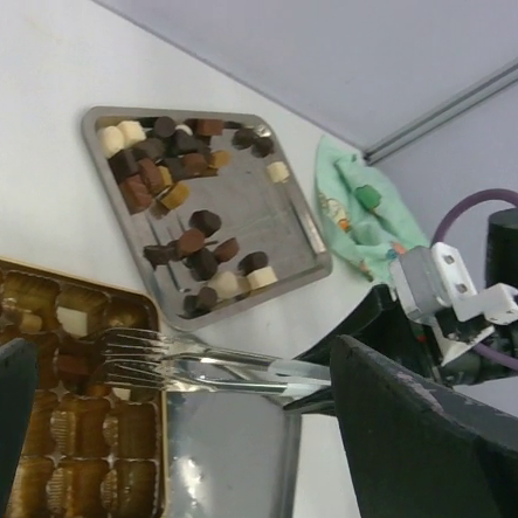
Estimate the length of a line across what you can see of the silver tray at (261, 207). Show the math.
Real size: about 25.7 cm
Edge pixels: (170, 110), (252, 306)
Size in the image = sqrt((252 - 170)^2 + (306 - 110)^2) = 212 px
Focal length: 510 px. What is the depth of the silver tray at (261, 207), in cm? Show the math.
Distance = focal length * real size / size in the image = 510 * 25.7 / 212 = 61.8 cm
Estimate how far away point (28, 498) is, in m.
0.330
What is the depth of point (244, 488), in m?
0.488
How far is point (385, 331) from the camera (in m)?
0.355
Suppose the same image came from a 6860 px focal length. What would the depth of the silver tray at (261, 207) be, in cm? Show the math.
Distance = focal length * real size / size in the image = 6860 * 25.7 / 212 = 831.6 cm
